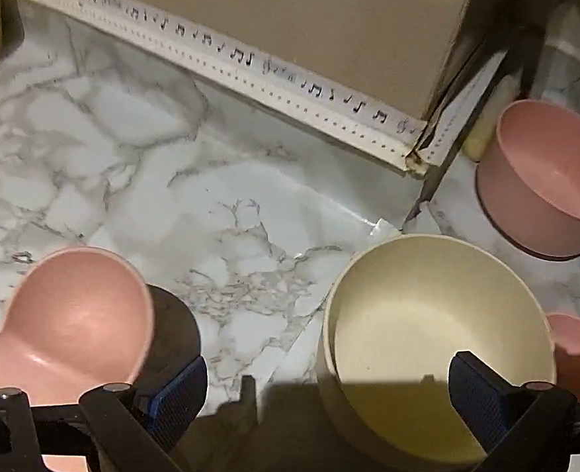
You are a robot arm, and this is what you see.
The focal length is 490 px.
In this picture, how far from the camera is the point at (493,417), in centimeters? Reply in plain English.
The distance between the lens and the point at (493,417) is 10.4 centimeters.

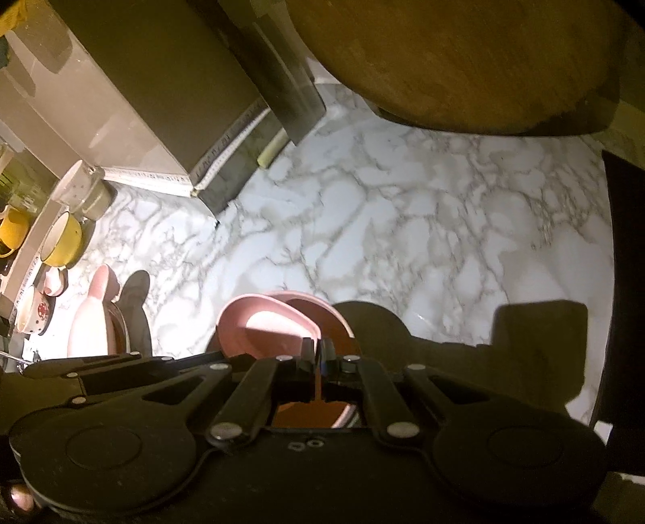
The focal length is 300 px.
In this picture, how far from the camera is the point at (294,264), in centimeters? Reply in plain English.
The distance between the lens and the point at (294,264) is 33.0 centimeters.

